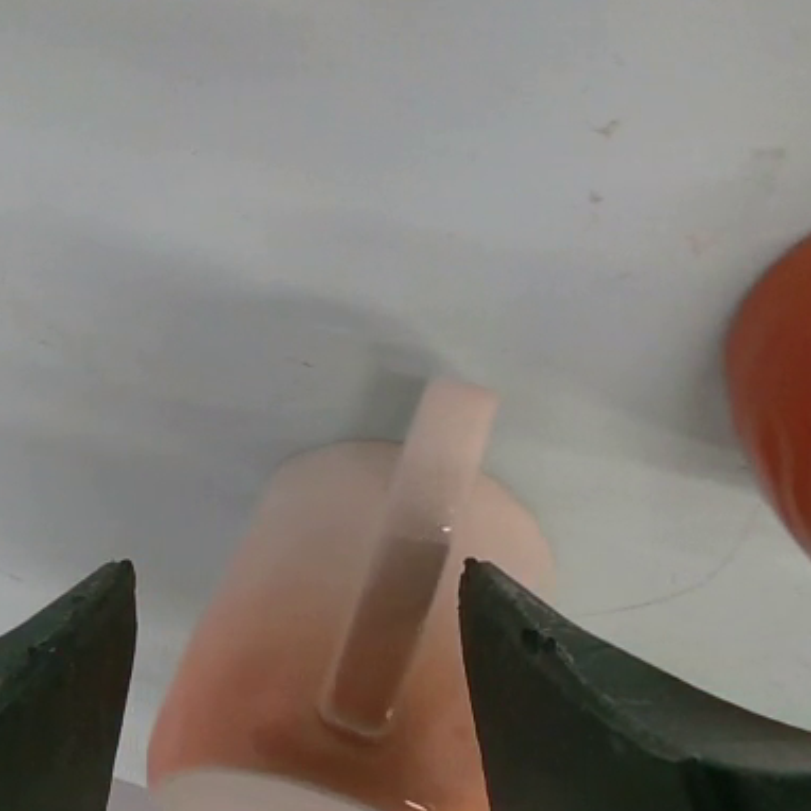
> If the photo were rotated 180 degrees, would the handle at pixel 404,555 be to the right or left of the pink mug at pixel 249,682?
Left
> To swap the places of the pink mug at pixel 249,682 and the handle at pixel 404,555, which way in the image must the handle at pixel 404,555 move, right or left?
Left
